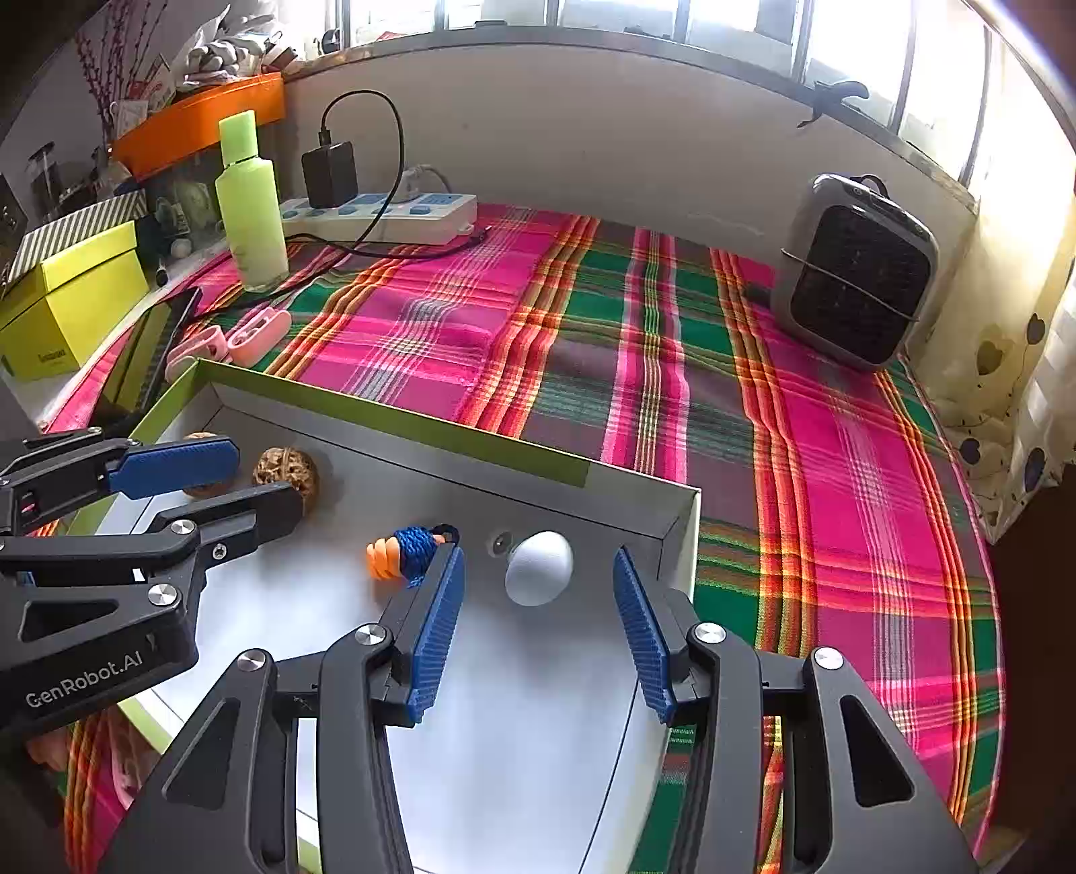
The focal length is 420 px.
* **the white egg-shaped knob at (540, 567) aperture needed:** 2.0 centimetres
